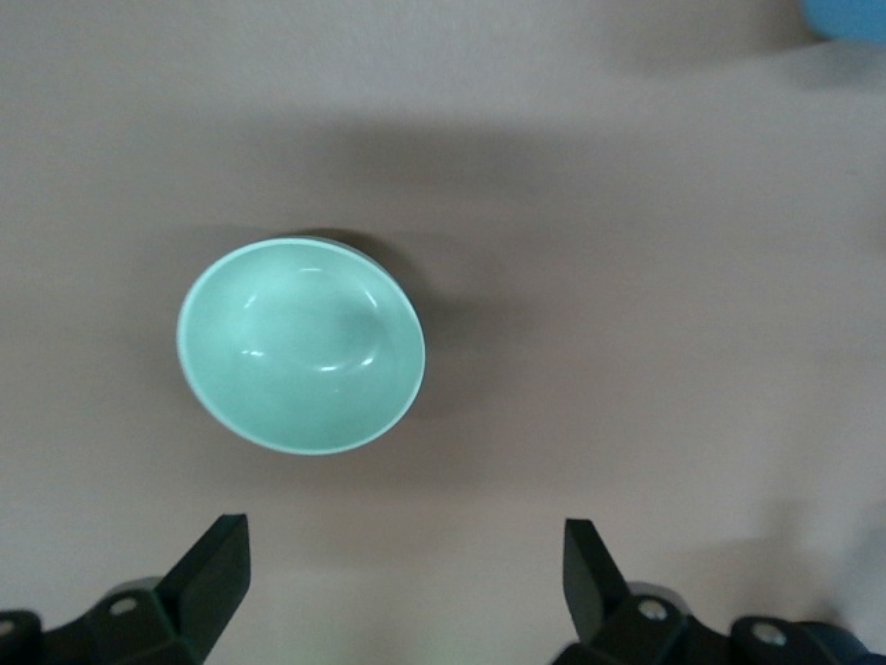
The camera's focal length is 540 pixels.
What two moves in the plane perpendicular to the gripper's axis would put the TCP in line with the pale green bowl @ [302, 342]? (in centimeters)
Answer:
left: 8.1 / up: 3.3
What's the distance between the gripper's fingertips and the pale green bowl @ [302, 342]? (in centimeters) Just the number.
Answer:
20.9
